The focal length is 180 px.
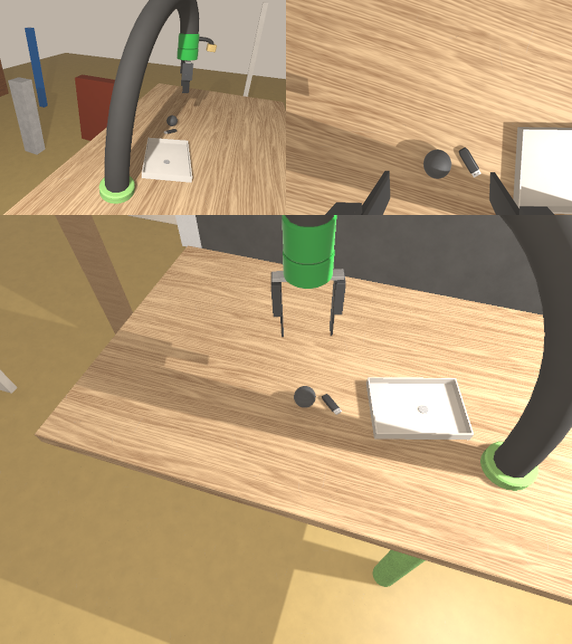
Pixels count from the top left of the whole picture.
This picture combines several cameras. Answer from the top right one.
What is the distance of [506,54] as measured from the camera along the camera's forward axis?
281 millimetres

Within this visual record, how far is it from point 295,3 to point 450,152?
330mm

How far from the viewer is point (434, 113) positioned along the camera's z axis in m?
0.291

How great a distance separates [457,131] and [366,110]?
0.152 metres

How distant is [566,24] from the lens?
275 millimetres

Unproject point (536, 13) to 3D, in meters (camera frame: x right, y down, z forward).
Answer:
(0.164, -0.142, 0.274)

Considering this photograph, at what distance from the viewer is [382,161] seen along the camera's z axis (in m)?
0.300

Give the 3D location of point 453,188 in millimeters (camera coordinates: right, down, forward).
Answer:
(42, 136, 302)

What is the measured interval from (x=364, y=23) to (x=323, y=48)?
74 millimetres

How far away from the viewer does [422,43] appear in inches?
11.08

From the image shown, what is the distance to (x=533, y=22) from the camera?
27.6 centimetres

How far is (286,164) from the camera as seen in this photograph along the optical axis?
0.995ft

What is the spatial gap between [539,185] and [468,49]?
9.86 inches

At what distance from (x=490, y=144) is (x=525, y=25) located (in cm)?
19.2

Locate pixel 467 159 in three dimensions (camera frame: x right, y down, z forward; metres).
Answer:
(0.062, 0.084, 0.289)

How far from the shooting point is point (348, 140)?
298 millimetres

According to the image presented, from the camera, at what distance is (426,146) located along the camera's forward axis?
29.7 cm

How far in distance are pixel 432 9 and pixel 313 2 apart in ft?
0.591
